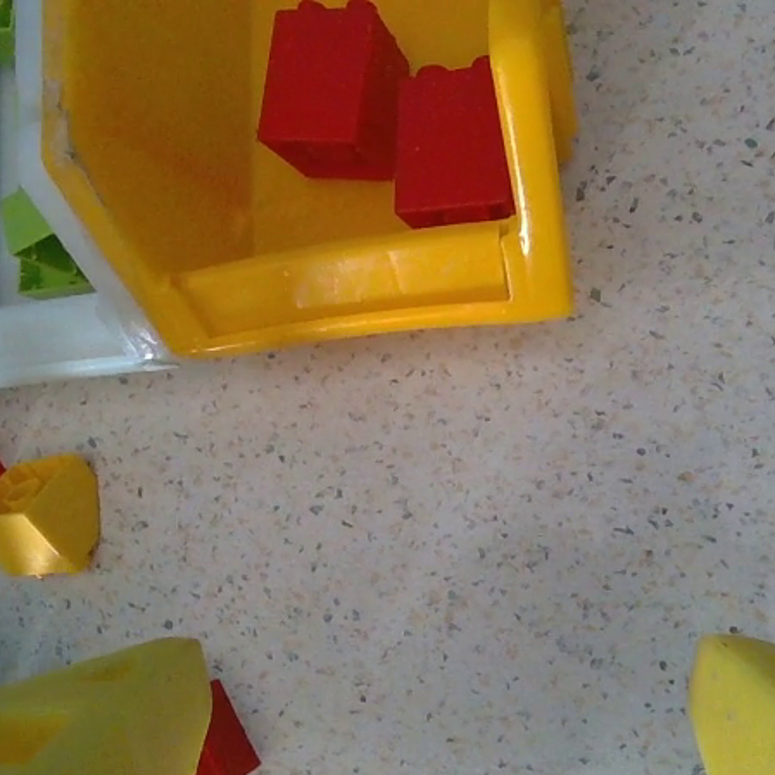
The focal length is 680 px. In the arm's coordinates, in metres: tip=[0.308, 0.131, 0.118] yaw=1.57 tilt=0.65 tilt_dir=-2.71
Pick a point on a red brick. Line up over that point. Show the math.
Red brick: at (225, 748)
Going straight down, the gripper lands at: (561, 584)
Error right in the image ≈ -0.106 m
Error up in the image ≈ -0.052 m
Image right, in the arm's axes = (cos(yaw), sin(yaw)) = (cos(1.57), sin(1.57)) = (0.001, 1.000)
Image up, in the arm's axes = (-sin(yaw), cos(yaw)) = (-1.000, 0.001)
Move = error right · image right + error up · image up = -0.106 · (0.001, 1.000) + (-0.052) · (-1.000, 0.001) = (0.052, -0.106) m
Goal = tip + move = (0.308, 0.131) + (0.052, -0.106) = (0.360, 0.025) m
Distance to move = √(0.052² + (-0.106)²) = 0.118 m
Lined up before moving (within 0.02 m)? 0.118 ≥ 0.02, so no
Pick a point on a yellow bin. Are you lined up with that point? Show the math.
Yellow bin: at (385, 285)
Going straight down, the gripper lands at: (561, 584)
Error right in the image ≈ -0.037 m
Error up in the image ≈ 0.081 m
Image right, in the arm's axes = (cos(yaw), sin(yaw)) = (cos(1.57), sin(1.57)) = (0.001, 1.000)
Image up, in the arm's axes = (-sin(yaw), cos(yaw)) = (-1.000, 0.001)
Move = error right · image right + error up · image up = -0.037 · (0.001, 1.000) + 0.081 · (-1.000, 0.001) = (-0.081, -0.037) m
Goal = tip + move = (0.308, 0.131) + (-0.081, -0.037) = (0.227, 0.094) m
Distance to move = √((-0.081)² + (-0.037)²) = 0.089 m
Lined up (within 0.02 m)? 0.089 ≥ 0.02, so no
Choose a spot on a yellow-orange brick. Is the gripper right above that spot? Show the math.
Yellow-orange brick: at (40, 515)
Going straight down, the gripper lands at: (561, 584)
Error right in the image ≈ -0.169 m
Error up in the image ≈ 0.021 m
Image right, in the arm's axes = (cos(yaw), sin(yaw)) = (cos(1.57), sin(1.57)) = (0.001, 1.000)
Image up, in the arm's axes = (-sin(yaw), cos(yaw)) = (-1.000, 0.001)
Move = error right · image right + error up · image up = -0.169 · (0.001, 1.000) + 0.021 · (-1.000, 0.001) = (-0.021, -0.169) m
Goal = tip + move = (0.308, 0.131) + (-0.021, -0.169) = (0.287, -0.038) m
Distance to move = √((-0.021)² + (-0.169)²) = 0.170 m
Lined up (within 0.02 m)? 0.170 ≥ 0.02, so no
